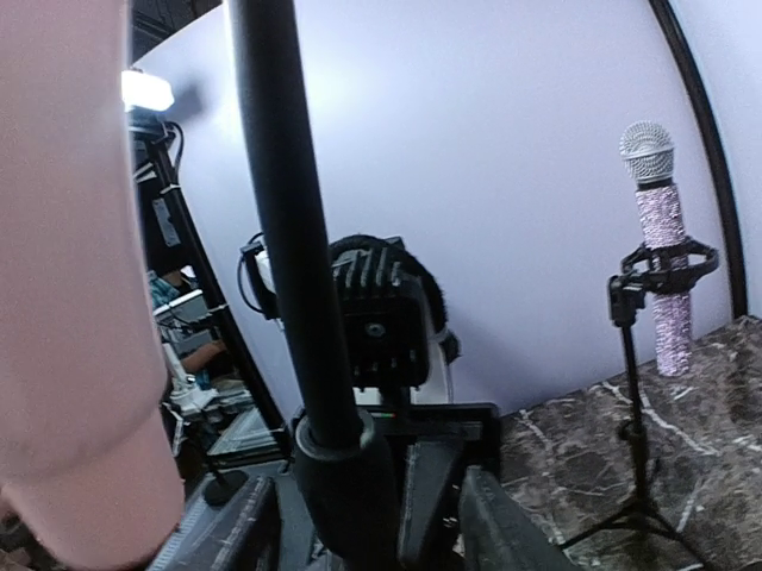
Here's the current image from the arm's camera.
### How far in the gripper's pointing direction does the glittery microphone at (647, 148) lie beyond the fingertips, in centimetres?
23.4 cm forward.

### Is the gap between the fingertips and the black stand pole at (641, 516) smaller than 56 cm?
yes

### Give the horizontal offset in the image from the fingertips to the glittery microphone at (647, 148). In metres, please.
From here, 0.229 m to the right.

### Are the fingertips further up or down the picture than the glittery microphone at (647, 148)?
The fingertips are further down in the picture.

